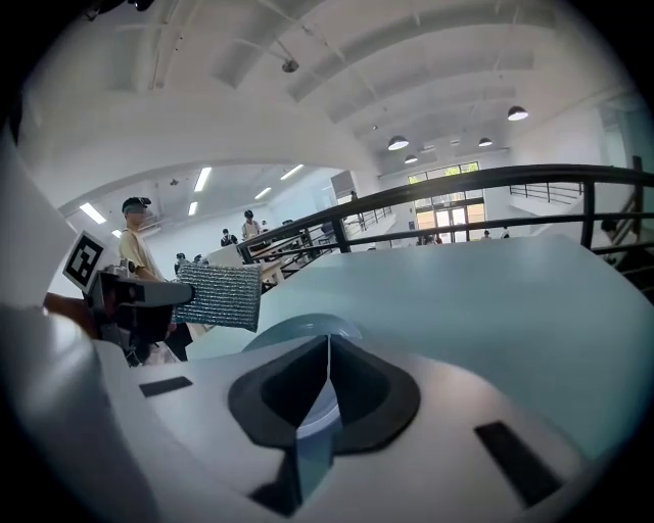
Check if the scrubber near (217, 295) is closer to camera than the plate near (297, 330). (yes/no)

Yes

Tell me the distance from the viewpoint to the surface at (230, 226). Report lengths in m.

5.673 meters.

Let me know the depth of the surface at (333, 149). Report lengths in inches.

It's roughly 140.8 inches from the lens.

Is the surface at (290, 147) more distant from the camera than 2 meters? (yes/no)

Yes

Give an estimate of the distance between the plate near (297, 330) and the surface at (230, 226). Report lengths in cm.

approx 685.5 centimeters

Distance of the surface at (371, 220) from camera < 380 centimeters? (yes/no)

No

